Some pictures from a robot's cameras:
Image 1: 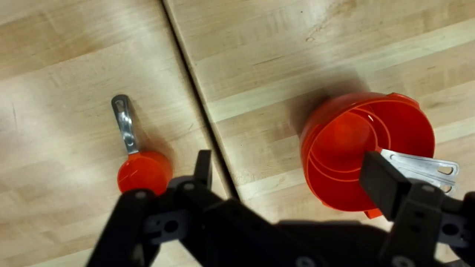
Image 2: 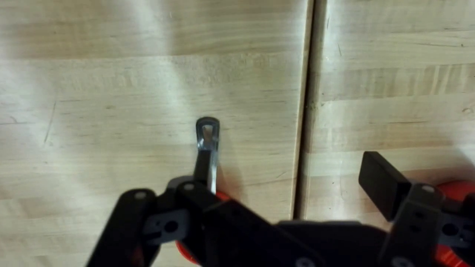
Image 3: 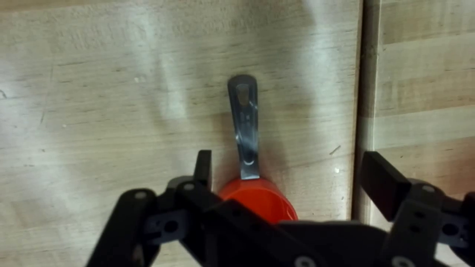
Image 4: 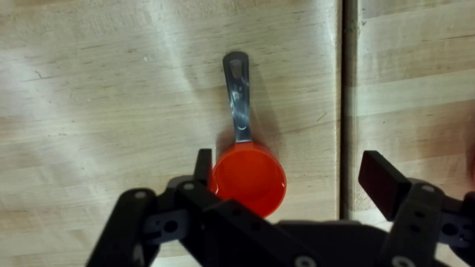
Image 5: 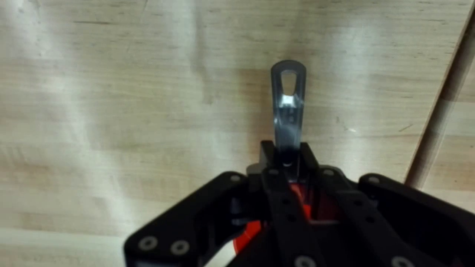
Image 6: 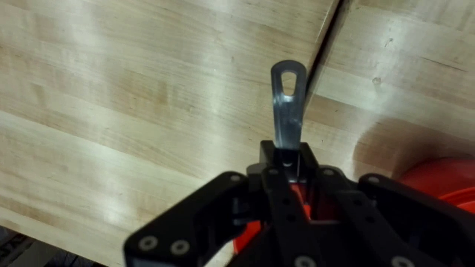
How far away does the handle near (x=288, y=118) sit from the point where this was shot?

about 15.1 cm

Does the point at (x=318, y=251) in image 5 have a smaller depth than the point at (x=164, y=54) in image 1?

yes

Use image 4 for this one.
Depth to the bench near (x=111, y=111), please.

about 23.7 cm

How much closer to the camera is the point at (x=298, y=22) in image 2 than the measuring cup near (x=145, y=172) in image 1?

12.7 cm

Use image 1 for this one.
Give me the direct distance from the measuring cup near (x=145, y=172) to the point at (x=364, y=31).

about 30.6 cm

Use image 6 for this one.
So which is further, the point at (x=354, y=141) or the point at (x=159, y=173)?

the point at (x=159, y=173)

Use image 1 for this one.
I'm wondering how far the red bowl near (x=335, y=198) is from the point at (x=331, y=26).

about 19.4 cm

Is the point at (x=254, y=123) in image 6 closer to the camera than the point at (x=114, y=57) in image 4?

no

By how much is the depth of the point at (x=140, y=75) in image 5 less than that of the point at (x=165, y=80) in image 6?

6.8 cm

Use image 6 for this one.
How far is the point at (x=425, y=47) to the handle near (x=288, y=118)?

about 14.9 cm

